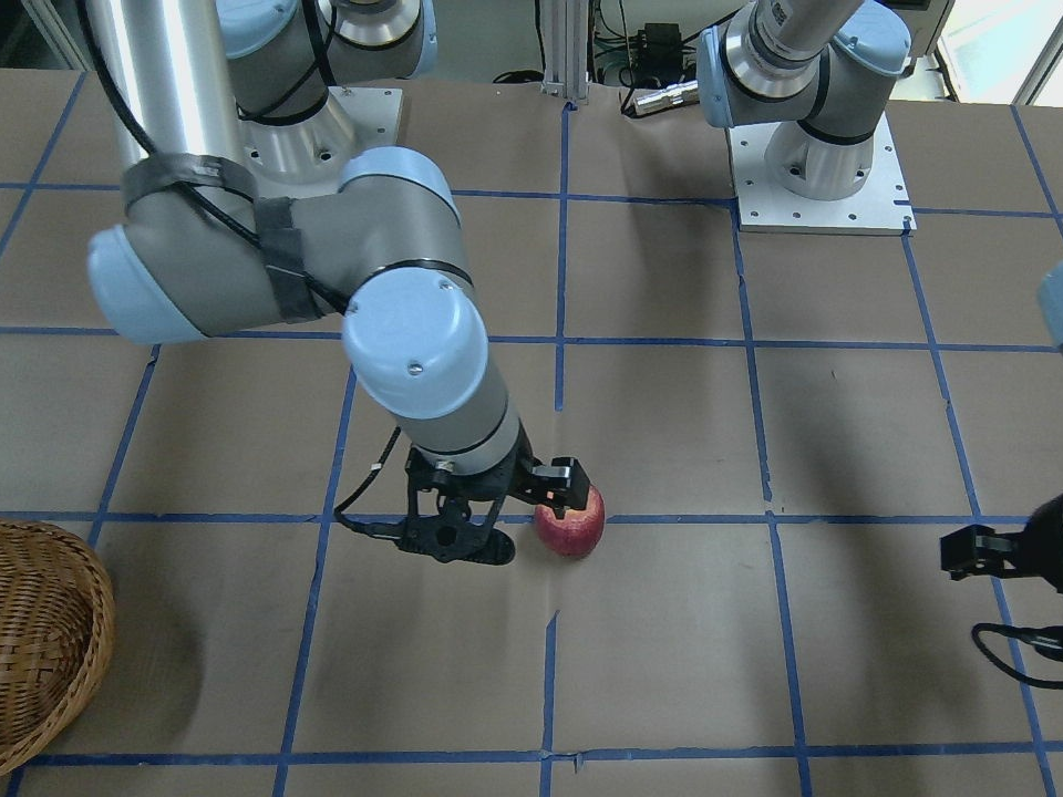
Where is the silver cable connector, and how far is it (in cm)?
(652, 101), 117.5 cm
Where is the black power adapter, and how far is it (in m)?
(656, 50), 2.236 m
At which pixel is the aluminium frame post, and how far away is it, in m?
(564, 22), 1.090 m
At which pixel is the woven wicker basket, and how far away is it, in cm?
(10, 625), 75.1 cm
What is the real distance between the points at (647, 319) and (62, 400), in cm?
70.0
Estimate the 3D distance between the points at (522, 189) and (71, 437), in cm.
63.1
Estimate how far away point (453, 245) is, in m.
0.494
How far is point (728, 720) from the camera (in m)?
0.757
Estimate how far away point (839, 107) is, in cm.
97.0
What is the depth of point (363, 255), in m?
0.482
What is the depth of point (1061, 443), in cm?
93.6
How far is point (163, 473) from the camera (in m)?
0.859
